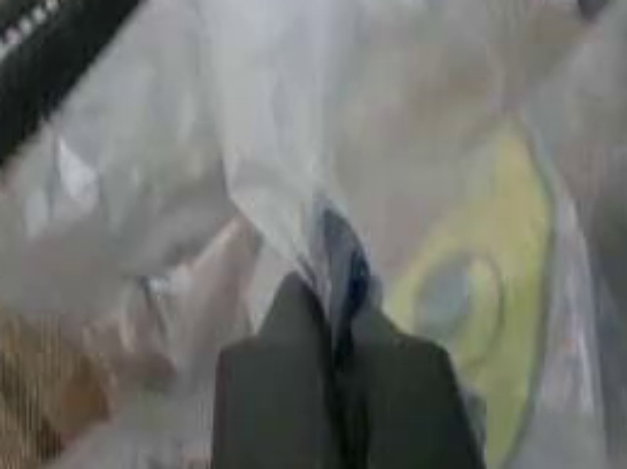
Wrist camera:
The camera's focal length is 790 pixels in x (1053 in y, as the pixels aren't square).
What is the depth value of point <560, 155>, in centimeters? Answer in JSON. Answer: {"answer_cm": 18.4}
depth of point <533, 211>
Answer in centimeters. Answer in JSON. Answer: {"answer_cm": 17.7}
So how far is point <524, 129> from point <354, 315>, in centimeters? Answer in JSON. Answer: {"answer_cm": 7.6}
